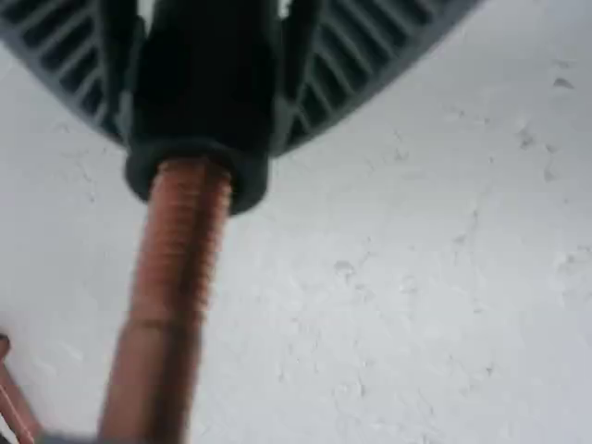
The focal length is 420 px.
How far from the camera would you say point x=23, y=321 is, in inches? A rough figure will do.
Answer:
9 inches
